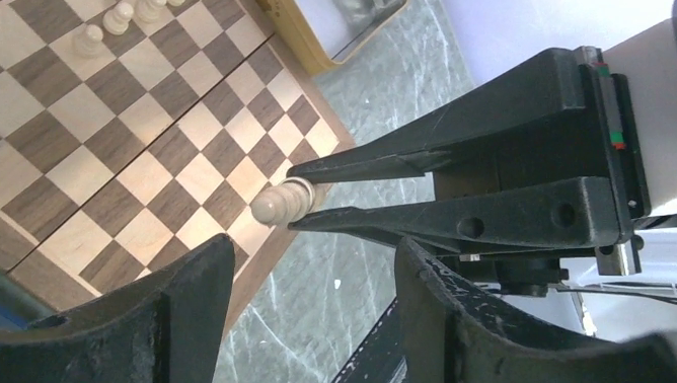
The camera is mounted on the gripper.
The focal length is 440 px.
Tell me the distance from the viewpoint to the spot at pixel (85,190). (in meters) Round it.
0.28

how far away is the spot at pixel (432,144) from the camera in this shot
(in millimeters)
172

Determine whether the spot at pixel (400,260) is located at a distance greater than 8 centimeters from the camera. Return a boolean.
True

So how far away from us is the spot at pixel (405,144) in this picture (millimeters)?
177

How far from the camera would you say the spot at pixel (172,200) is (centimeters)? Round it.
32

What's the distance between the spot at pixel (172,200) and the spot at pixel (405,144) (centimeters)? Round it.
21

